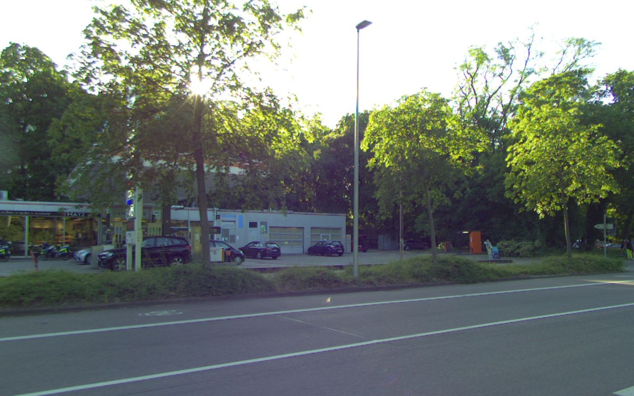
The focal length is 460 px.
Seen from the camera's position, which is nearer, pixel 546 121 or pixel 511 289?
pixel 511 289

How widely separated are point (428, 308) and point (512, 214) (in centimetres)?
4313

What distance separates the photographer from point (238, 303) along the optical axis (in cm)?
1038

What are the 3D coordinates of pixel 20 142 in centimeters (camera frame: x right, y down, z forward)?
(-3020, -543, 4509)

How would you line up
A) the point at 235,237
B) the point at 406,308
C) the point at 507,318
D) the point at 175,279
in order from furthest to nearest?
the point at 235,237
the point at 175,279
the point at 406,308
the point at 507,318

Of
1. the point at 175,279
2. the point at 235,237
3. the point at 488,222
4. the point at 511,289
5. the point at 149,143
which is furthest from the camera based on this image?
the point at 488,222

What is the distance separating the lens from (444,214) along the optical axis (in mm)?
55175

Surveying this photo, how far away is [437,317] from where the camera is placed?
8.25 metres

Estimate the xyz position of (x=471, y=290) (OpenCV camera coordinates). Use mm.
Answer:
(4276, 2473, 12756)

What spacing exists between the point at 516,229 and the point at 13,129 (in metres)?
50.7

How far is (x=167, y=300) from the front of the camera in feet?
36.4

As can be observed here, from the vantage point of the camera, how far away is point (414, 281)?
631 inches

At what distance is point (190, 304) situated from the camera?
1034cm

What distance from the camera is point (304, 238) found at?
46.9 meters

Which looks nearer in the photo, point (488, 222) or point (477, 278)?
point (477, 278)

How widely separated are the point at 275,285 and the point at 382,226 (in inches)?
2103

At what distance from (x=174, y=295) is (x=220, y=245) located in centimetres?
1466

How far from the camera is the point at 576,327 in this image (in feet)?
24.1

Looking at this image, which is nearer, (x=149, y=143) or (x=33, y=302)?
(x=33, y=302)

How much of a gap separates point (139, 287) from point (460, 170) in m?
11.9

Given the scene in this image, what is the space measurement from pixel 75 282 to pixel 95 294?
0.57 metres

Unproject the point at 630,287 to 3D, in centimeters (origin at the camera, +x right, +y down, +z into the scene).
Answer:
(875, 244, 1313)

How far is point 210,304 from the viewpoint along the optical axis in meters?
10.1
